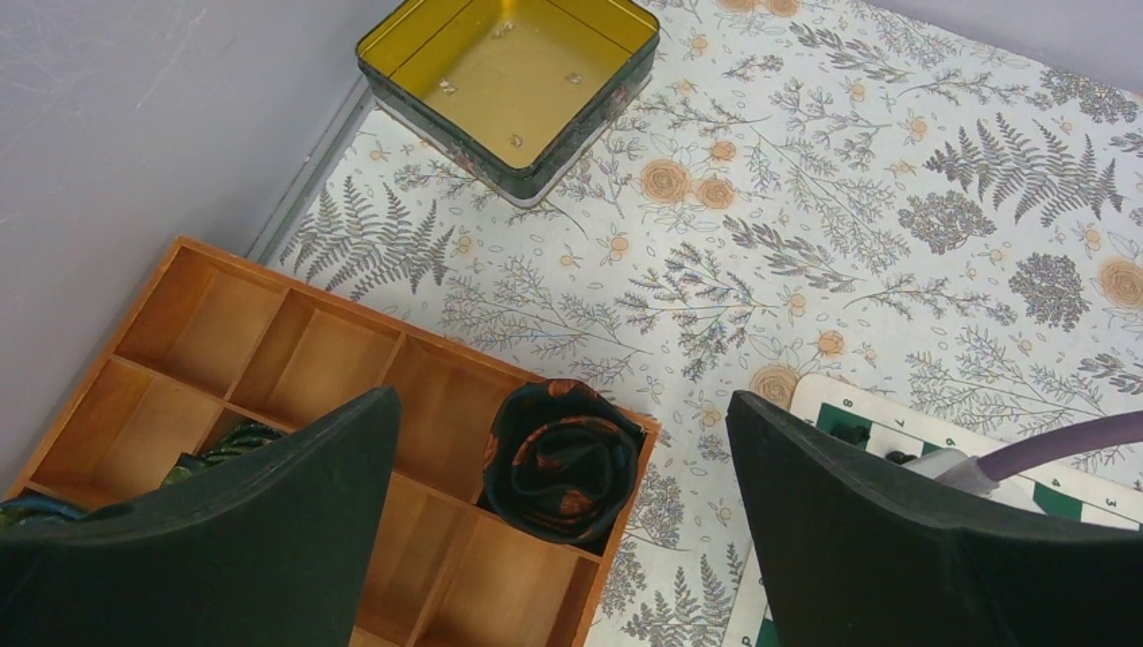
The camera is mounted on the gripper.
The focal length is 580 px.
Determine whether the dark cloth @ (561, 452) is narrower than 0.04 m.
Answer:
No
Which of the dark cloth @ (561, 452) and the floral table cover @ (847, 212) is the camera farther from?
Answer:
floral table cover
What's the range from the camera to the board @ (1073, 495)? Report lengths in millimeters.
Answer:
390
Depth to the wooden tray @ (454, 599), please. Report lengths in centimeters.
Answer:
36.6
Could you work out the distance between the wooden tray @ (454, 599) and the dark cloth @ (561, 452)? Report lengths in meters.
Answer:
0.122
